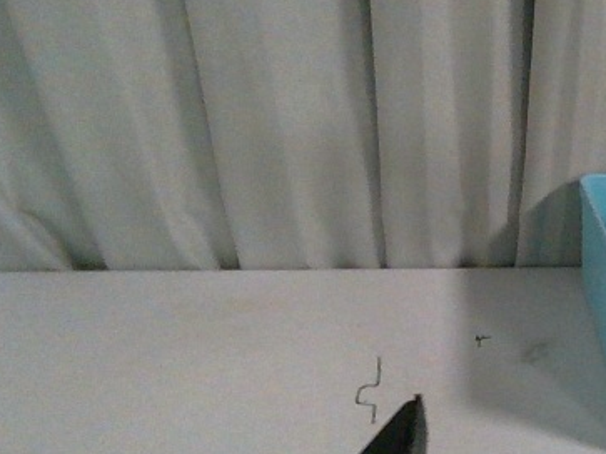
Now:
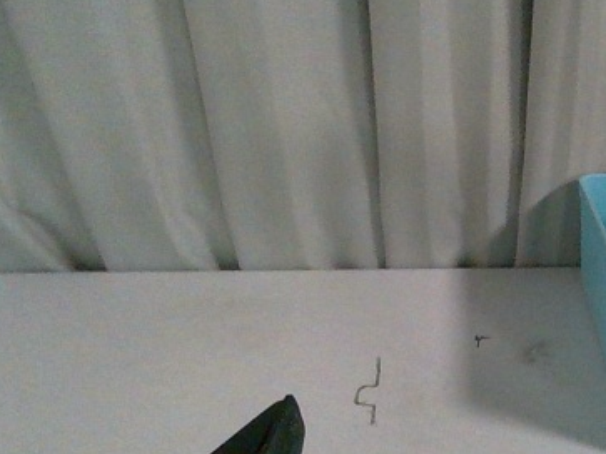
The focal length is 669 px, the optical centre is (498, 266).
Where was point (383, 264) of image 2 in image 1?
[383, 263]
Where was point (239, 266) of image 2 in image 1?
[240, 265]
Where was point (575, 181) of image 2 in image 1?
[576, 181]
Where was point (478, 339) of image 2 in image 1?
[479, 339]
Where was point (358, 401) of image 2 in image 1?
[358, 400]
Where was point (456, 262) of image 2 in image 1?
[457, 262]
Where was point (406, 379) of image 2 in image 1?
[406, 379]
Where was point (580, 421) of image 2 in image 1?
[580, 421]
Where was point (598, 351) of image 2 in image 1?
[598, 351]
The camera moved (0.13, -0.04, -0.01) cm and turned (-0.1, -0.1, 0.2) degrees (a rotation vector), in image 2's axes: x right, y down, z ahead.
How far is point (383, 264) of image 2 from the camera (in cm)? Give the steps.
Same point in image 1: (383, 263)
Lens distortion: small
Without the rotation = (383, 263) rotated by (0.1, 0.1, -0.2) degrees = (384, 262)
Parallax in y = 262 − 264 = -2 px, too small to triangulate
Depth by eye ≈ 63.4 cm
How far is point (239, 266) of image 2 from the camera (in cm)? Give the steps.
Same point in image 1: (240, 265)
Lens distortion: small
Without the rotation = (240, 265) rotated by (0.1, 0.1, -0.2) degrees = (241, 265)
Parallax in x = 241 − 239 = 2 px, too small to triangulate
Depth by eye ≈ 62.2 cm
